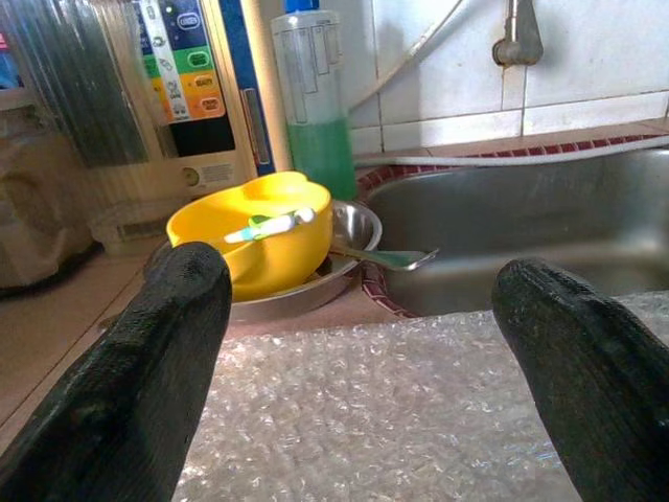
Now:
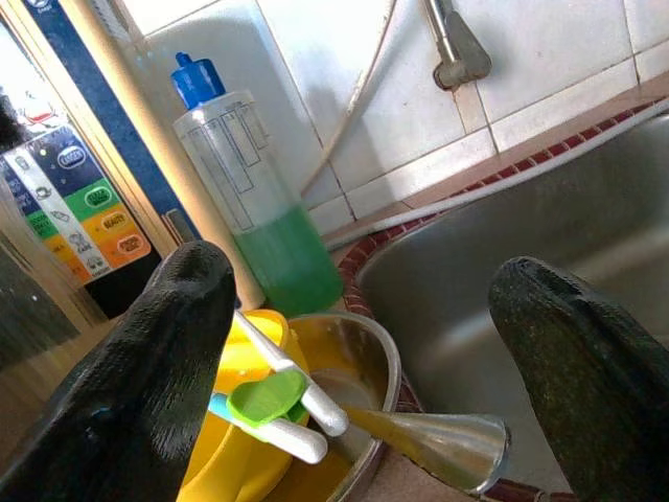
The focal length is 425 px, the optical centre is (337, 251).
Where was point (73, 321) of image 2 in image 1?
[149, 150]
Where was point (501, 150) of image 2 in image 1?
[525, 133]
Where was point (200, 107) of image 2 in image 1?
[296, 14]
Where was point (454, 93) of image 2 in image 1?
[504, 70]
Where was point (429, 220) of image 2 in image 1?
[442, 169]
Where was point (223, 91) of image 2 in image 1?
[317, 6]
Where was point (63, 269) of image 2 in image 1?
[157, 106]
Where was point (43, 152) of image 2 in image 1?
[169, 9]
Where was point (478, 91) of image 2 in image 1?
[525, 75]
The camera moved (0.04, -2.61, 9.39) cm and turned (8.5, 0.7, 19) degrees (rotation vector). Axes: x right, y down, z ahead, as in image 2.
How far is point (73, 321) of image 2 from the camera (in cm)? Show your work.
Same point in image 1: (149, 150)
Lens distortion: small
Without the rotation = (149, 150) rotated by (-8.5, -0.7, -19) degrees = (133, 280)
Disparity in x = 133 − 73 = 60 px
Pixels from centre = 133 − 337 = -204 px
Depth = (focal length × move right − pixels from centre × move ahead) / disparity = (425 × 0.04 − (-204) × 9.39) / 60 = (17 − (-1915.56)) / 60 = 1932.56 / 60 = 32.2 cm
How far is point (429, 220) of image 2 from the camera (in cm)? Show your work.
Same point in image 1: (442, 169)
Lens distortion: small
Without the rotation = (442, 169) rotated by (-8.5, -0.7, -19) degrees = (413, 204)
Disparity in x = 413 − 429 = -16 px
Pixels from centre = 413 − 337 = 76 px
Depth = (focal length × move right − pixels from centre × move ahead) / disparity = (425 × 0.04 − 76 × 9.39) / (-16) = (17 − 713.64) / (-16) = -696.64 / (-16) = 43.5 cm
